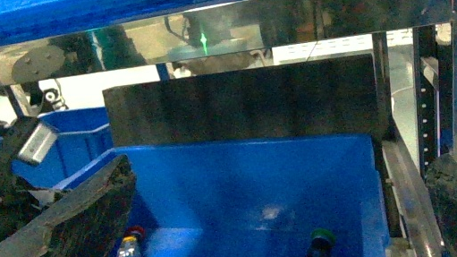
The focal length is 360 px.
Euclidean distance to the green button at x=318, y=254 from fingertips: 44.6 cm.
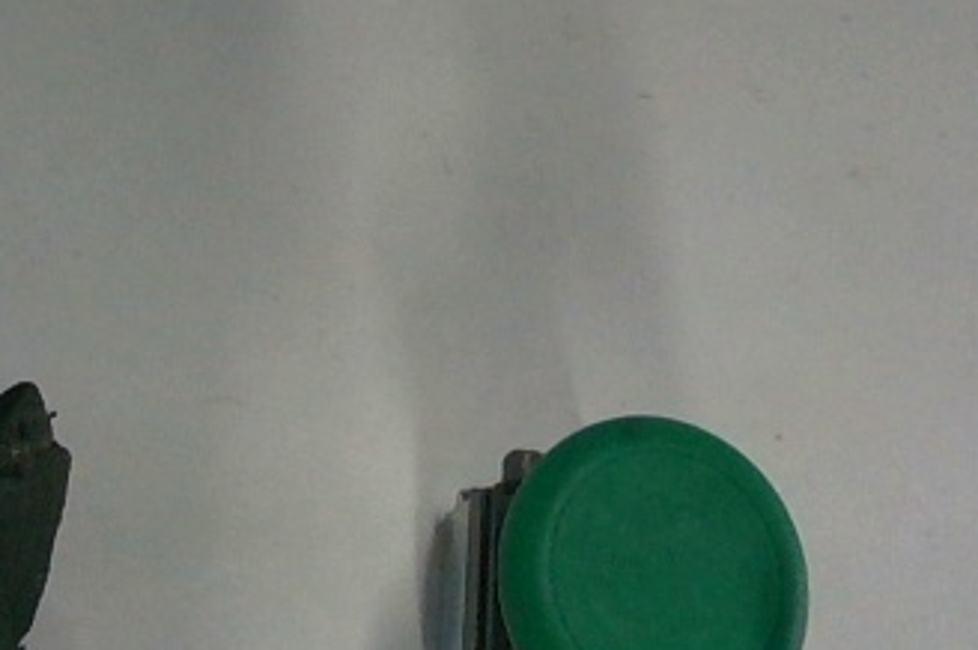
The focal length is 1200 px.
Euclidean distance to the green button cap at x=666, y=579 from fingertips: 4.8 cm.
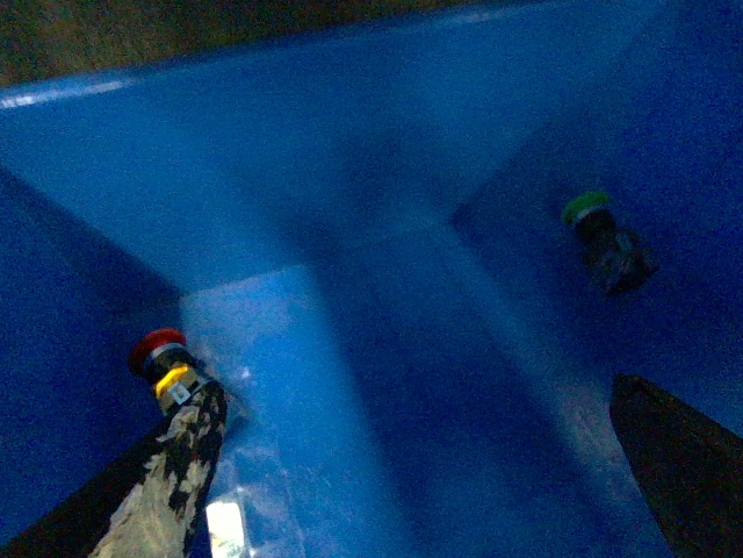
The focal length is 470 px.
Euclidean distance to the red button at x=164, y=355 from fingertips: 21.9 cm.
